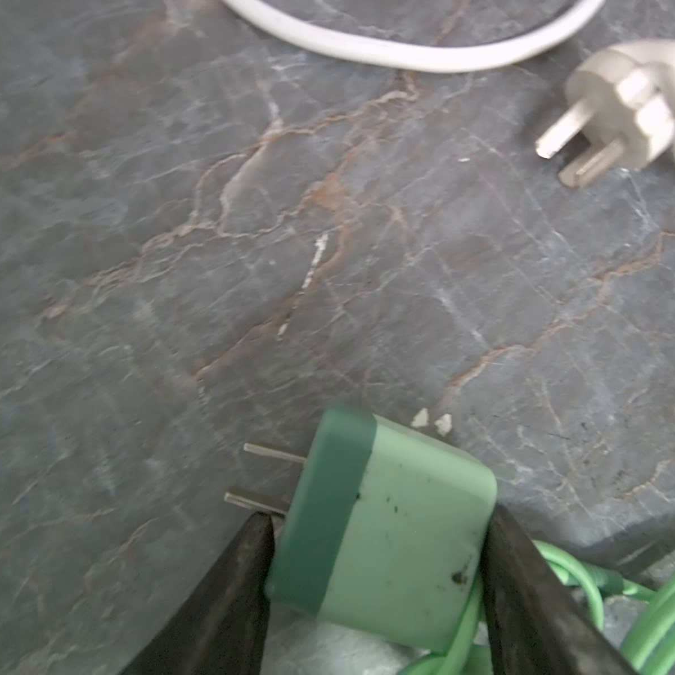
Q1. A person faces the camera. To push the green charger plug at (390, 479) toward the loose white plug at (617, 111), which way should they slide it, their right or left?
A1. left

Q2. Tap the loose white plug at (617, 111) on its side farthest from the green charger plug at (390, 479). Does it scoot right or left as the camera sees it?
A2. left

